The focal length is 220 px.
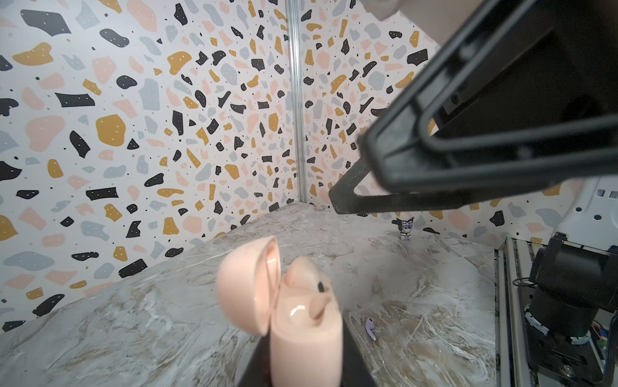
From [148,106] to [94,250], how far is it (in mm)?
345

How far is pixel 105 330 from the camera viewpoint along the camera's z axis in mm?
399

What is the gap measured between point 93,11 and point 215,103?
28.3cm

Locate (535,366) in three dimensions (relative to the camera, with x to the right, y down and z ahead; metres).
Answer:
(0.322, 0.211, 0.301)

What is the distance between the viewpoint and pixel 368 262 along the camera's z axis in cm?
54.3

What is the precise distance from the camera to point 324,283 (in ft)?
0.28

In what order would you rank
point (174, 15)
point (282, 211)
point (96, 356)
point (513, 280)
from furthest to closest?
point (282, 211), point (174, 15), point (513, 280), point (96, 356)

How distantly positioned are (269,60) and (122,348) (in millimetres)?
845

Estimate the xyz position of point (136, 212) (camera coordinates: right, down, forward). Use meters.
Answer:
(-0.432, 0.020, 0.558)

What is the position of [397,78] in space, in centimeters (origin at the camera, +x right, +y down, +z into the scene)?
(29.6, -37.3, 69.1)

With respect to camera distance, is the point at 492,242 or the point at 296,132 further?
the point at 296,132

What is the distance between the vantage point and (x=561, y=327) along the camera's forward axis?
0.33m

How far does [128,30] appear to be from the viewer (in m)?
0.49

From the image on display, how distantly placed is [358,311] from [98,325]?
492 mm

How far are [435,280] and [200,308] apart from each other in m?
0.50

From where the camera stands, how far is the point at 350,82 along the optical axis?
30.71 inches

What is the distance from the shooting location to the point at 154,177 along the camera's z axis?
0.57m

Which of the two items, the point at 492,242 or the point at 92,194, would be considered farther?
the point at 492,242

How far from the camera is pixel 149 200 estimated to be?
57.7 cm

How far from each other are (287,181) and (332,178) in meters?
0.20

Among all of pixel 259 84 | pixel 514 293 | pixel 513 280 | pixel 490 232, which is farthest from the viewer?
pixel 259 84

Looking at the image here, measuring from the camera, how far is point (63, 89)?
0.43 metres

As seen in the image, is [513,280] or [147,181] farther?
[147,181]
